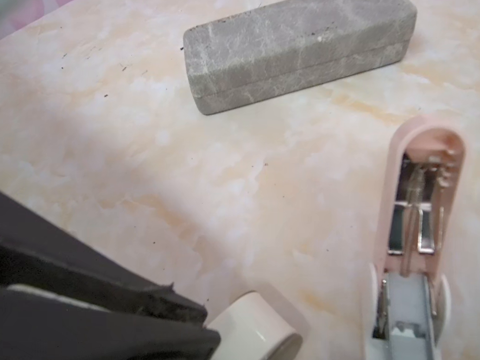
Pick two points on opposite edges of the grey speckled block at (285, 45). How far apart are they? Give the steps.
True size ≈ 15.6 cm
Edges: (187, 74), (415, 9)
Apparent size = √((415 - 187)² + (74 - 9)²) = 237 px
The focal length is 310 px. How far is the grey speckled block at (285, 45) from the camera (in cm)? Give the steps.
Depth = focal length × true size / apparent size = 310 × 15.6 / 237 = 20.4 cm
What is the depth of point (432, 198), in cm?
11.0
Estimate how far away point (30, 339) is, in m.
0.054
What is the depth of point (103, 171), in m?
0.226
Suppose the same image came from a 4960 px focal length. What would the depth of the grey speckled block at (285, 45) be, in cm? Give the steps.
Depth = focal length × true size / apparent size = 4960 × 15.6 / 237 = 326.5 cm
